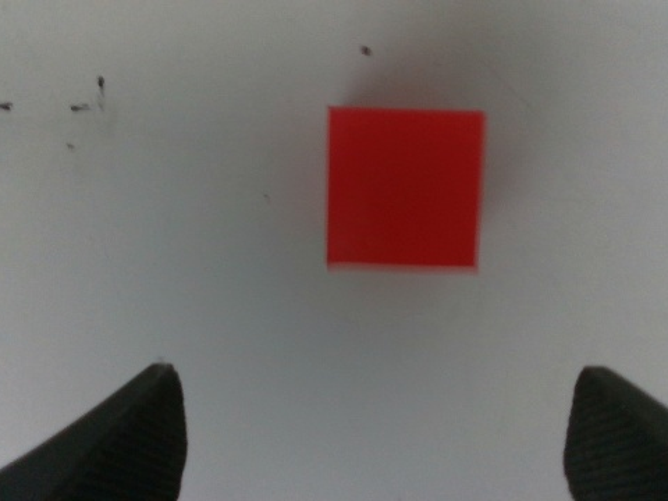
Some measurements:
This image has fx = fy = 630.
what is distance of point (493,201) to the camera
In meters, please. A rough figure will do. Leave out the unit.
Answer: 0.25
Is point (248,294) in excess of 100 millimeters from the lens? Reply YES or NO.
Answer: YES
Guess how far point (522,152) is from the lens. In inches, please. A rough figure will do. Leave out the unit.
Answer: 10
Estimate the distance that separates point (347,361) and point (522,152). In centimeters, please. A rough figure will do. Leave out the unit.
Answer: 11
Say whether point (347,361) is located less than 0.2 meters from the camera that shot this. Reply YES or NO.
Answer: NO
